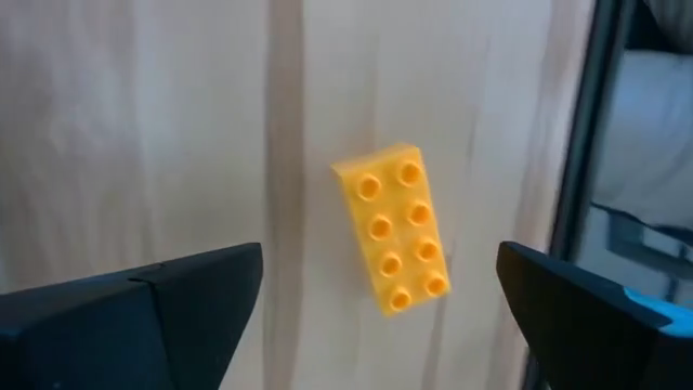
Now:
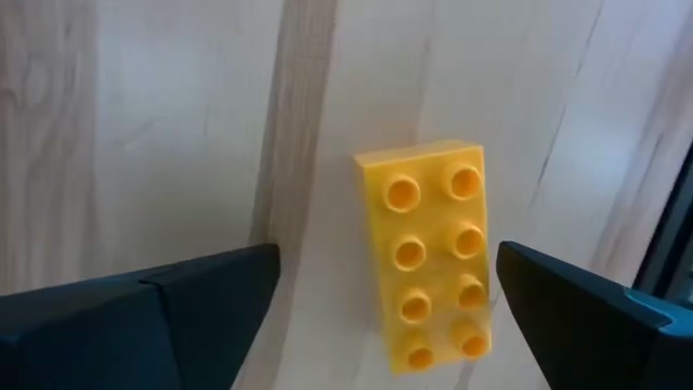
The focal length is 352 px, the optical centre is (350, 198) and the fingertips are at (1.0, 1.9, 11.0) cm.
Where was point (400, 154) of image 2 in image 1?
[363, 160]
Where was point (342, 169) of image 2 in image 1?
[324, 173]
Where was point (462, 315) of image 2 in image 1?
[424, 265]
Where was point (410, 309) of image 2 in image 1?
[388, 267]
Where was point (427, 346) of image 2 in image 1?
[403, 291]
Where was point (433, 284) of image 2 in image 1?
[400, 247]
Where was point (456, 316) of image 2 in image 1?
[420, 266]
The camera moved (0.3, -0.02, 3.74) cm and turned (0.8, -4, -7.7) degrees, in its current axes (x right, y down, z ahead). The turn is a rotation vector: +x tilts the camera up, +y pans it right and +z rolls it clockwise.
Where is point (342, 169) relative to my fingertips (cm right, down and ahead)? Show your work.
Match in image 1: (324, 173)
Lens distortion: small
Without the rotation = (324, 173) rotated by (-0.8, 4, 7.7) degrees = (352, 176)
Shift in x = 352 - 342 = 10 px
Pixels from centre = 352 - 350 = 2 px
Depth = (focal length · move right - pixels from centre · move ahead) / shift = (352 · 0.3 - 2 · 3.74) / 10 = (105.6 - 7.48) / 10 = 98.12 / 10 = 9.8 cm
Right of the camera = (x - centre x) · depth / focal length = (342 - 350) · 9.8 / 352 = -0.2 cm
Down from the camera = (y - centre y) · depth / focal length = (169 - 198) · 9.8 / 352 = -0.8 cm
Offset = (right, down, depth) - fingertips = (-0.2, -0.8, 9.8) - (1.0, 1.9, 11.0) = (-1.2, -2.7, -1.2) cm
Between the fingers? no
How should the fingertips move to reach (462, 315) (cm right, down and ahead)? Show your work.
Match in image 1: (424, 265)
Lens distortion: small
Without the rotation = (424, 265) rotated by (-0.8, 4, 7.7) degrees = (440, 282)
Shift in y = 282 - 315 = -33 px
Pixels from centre = 282 - 198 = 84 px
Depth = (focal length · move down - pixels from centre · move ahead) / shift = (352 · (-0.02) - 84 · 3.74) / (-33) = (-7.04 - 314.16) / (-33) = -321.2 / (-33) = 9.7 cm
Right of the camera = (x - centre x) · depth / focal length = (462 - 350) · 9.7 / 352 = 3.1 cm
Down from the camera = (y - centre y) · depth / focal length = (315 - 198) · 9.7 / 352 = 3.2 cm
Offset = (right, down, depth) - fingertips = (3.1, 3.2, 9.7) - (1.0, 1.9, 11.0) = (2.1, 1.3, -1.3) cm
Between the fingers? maybe
